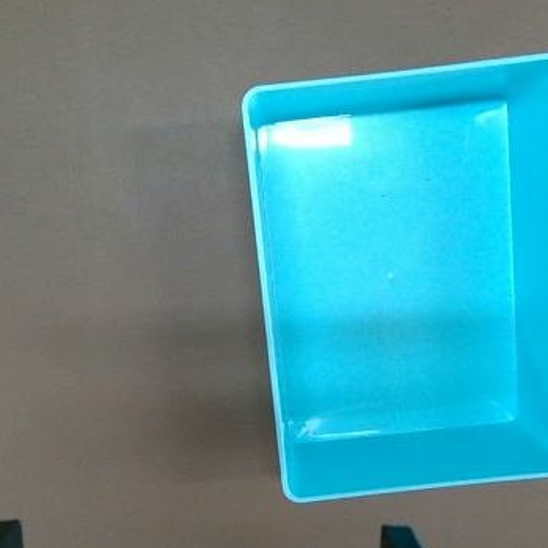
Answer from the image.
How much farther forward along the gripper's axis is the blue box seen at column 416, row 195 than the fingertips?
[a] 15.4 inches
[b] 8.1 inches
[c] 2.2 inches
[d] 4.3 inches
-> a
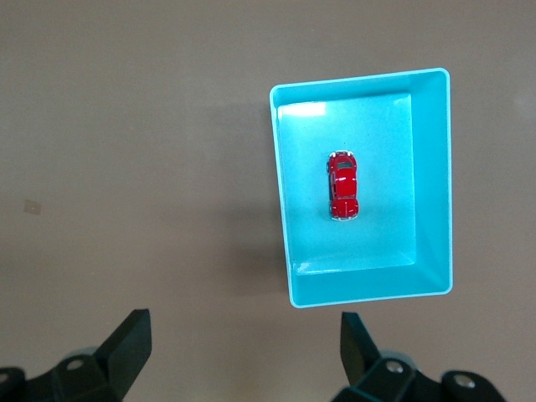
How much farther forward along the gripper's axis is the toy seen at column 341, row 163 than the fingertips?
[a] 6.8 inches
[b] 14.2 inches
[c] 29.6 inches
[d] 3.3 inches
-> b
